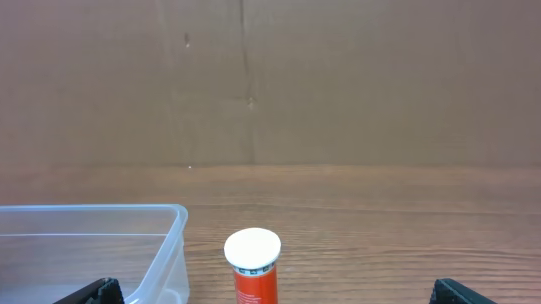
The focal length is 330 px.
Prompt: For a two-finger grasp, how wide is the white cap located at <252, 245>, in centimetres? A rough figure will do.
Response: around 3 centimetres

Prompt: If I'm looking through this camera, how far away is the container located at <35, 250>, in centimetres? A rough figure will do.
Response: around 36 centimetres

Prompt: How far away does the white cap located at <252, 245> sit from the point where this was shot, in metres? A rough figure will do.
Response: around 0.20 metres

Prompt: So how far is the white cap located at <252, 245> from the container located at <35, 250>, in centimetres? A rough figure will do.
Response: around 31 centimetres

